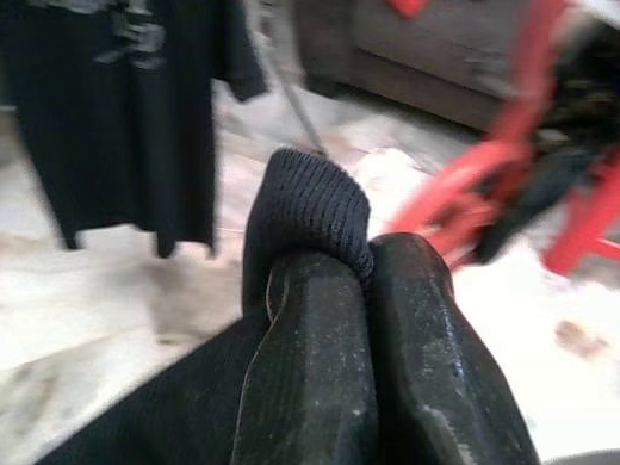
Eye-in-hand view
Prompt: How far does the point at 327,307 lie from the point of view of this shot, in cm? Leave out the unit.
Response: 6.6

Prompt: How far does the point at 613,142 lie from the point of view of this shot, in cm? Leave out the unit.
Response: 22.1

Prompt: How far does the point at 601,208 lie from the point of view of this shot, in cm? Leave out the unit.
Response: 103.1

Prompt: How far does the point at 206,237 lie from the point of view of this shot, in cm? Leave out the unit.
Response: 94.5

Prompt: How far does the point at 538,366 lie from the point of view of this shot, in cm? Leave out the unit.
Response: 98.8

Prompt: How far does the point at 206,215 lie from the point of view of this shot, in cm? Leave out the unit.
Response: 91.1

